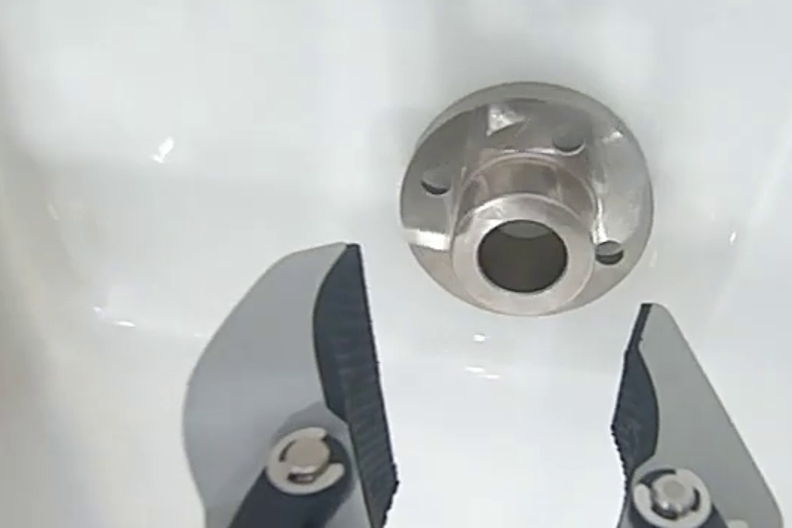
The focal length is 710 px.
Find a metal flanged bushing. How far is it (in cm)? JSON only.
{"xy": [524, 186], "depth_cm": 14.0}
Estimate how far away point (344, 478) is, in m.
0.088
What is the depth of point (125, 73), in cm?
14.9
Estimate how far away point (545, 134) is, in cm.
14.4
